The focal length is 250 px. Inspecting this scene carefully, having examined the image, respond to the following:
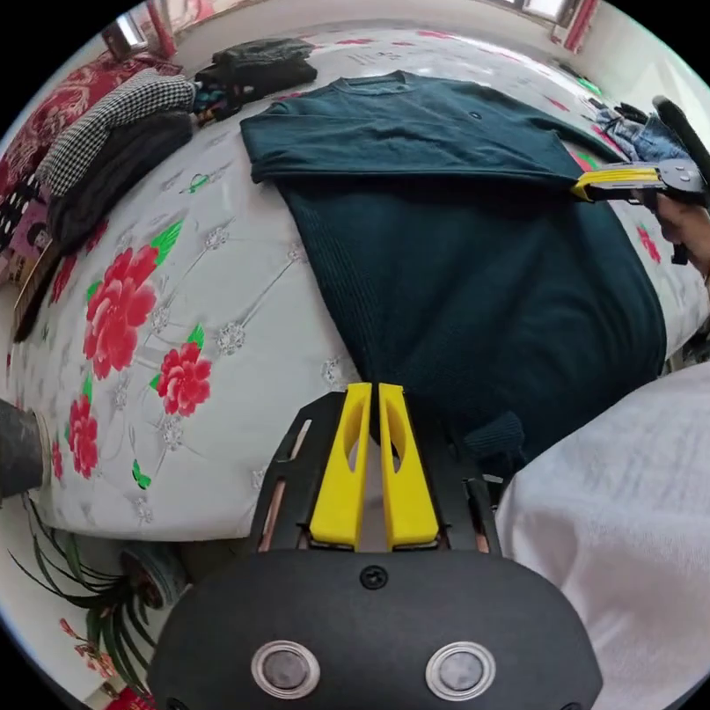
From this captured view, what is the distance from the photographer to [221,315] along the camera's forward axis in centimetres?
21.7

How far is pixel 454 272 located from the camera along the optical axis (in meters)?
0.20

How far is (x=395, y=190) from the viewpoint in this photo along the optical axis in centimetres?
21.6

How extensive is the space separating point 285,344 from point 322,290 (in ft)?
0.18

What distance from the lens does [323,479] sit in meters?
0.07

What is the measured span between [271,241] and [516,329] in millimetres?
243

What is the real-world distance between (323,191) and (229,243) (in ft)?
0.36

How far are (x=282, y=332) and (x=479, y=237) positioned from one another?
19.9cm

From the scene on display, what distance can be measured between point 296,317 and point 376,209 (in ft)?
0.41

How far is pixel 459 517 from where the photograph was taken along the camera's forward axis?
56 millimetres

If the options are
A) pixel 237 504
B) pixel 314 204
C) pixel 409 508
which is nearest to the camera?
pixel 409 508

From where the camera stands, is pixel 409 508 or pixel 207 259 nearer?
pixel 409 508

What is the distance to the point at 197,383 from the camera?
20.3 centimetres

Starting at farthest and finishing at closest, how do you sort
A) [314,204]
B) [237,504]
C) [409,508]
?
1. [314,204]
2. [237,504]
3. [409,508]

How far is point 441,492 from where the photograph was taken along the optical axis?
0.211 ft

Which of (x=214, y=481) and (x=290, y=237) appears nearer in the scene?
(x=214, y=481)

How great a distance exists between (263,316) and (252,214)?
0.13 metres

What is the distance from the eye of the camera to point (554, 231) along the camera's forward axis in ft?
0.65

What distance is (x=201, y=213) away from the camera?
25.1 cm

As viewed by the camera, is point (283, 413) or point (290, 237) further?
point (290, 237)

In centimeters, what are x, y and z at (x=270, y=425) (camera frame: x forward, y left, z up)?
(18.6, 6.8, -5.4)

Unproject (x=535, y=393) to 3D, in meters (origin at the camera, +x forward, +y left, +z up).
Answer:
(0.167, -0.148, -0.028)

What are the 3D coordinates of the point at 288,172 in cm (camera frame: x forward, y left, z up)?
(21.3, 7.1, 18.7)
